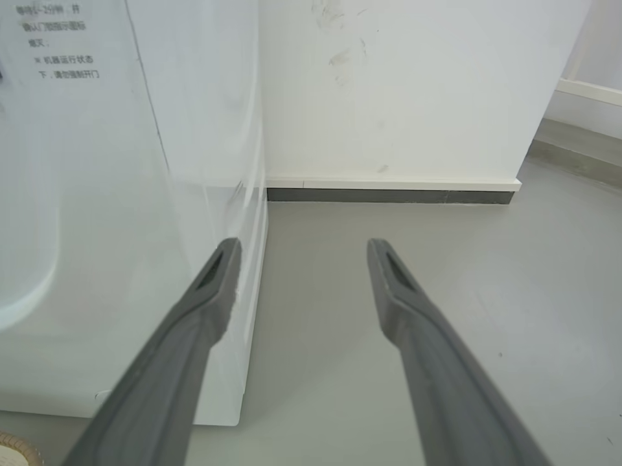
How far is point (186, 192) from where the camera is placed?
21.6 centimetres

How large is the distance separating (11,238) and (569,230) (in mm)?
1108

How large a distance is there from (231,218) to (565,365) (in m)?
0.622

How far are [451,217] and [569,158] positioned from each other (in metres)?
0.612

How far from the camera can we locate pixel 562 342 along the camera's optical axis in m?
0.595

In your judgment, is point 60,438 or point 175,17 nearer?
point 175,17

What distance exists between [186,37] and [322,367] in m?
0.500

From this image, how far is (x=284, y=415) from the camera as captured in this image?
0.478 metres

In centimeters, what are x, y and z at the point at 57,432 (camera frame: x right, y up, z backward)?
(-36.1, -28.6, -42.8)

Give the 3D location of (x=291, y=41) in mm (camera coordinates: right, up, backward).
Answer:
(-43, 411, -673)

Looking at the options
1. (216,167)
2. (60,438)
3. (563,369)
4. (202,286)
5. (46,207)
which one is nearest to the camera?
(202,286)

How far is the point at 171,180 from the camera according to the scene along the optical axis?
19.1cm

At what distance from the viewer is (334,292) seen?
67.0 cm

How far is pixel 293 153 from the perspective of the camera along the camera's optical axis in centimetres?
84.0

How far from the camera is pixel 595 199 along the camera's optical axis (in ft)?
3.201

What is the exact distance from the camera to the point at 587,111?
47.77 inches

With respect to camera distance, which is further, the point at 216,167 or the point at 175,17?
the point at 216,167

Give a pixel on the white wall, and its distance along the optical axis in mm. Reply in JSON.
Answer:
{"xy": [391, 98], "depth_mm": 744}
